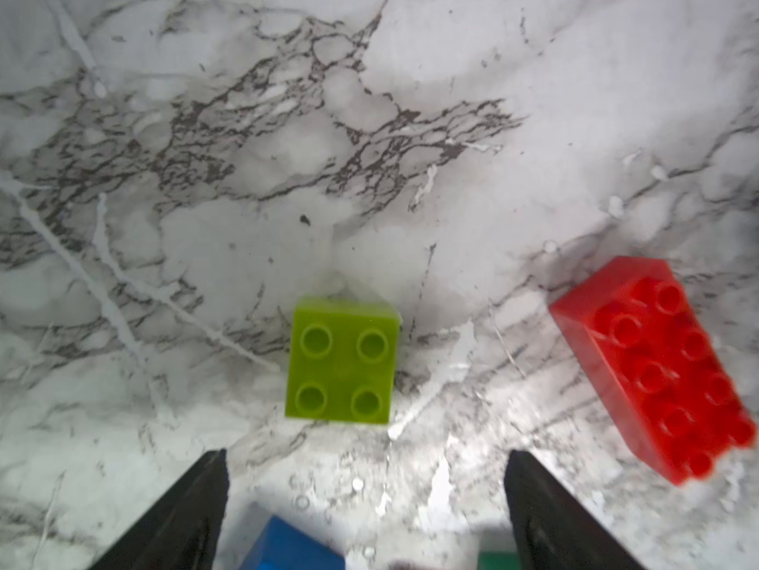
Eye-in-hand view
1. What depth does the camera see the blue brick at column 286, row 558 at? (Unit: centimeters) Reply in plain English.
The blue brick at column 286, row 558 has a depth from the camera of 11.5 cm.
2. Tell me the distance from the viewpoint to the lime brick at column 344, row 335. (Unit: centimeters) Reply in plain English.
In this image, the depth of the lime brick at column 344, row 335 is roughly 10.4 cm.
3. Measure the sideways offset of the blue brick at column 286, row 558 from the jaws. (Unit: centimeters) Reply in plain English.
The lateral offset of the blue brick at column 286, row 558 from the gripper fingertips is 2.4 cm to the left.
4. From the jaws, how far left or right is the lime brick at column 344, row 335? (Unit: centimeters) Reply in plain English.
Centering the tool tip on the lime brick at column 344, row 335 calls for a sideways translation of 0.5 cm to the left.
